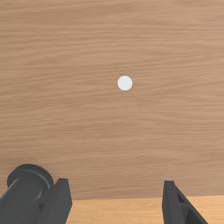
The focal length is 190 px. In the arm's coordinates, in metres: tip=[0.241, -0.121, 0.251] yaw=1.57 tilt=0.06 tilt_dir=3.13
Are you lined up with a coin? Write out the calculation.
Coin: pixel (125, 83)
Where the gripper would land: (130, 90)
Gap right in the image ≈ -0.009 m
Gap up in the image ≈ 0.013 m
Image right, in the arm's axes = (cos(yaw), sin(yaw)) = (cos(1.57), sin(1.57)) = (0.001, 1.000)
Image up, in the arm's axes = (-sin(yaw), cos(yaw)) = (-1.000, 0.001)
Move = gap right · image right + gap up · image up = -0.009 · (0.001, 1.000) + 0.013 · (-1.000, 0.001) = (-0.013, -0.009) m
Goal = tip + move = (0.241, -0.121) + (-0.013, -0.009) = (0.228, -0.130) m
Distance to move = √((-0.013)² + (-0.009)²) = 0.016 m
Lined up (within 0.02 m)? 0.016 < 0.02, so yes
